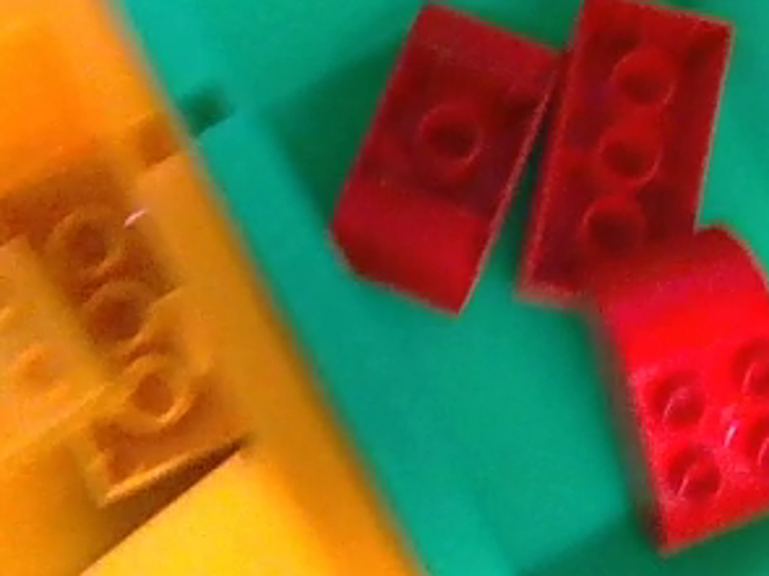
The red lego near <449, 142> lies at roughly eight inches from the camera.
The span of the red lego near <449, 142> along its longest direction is two inches.
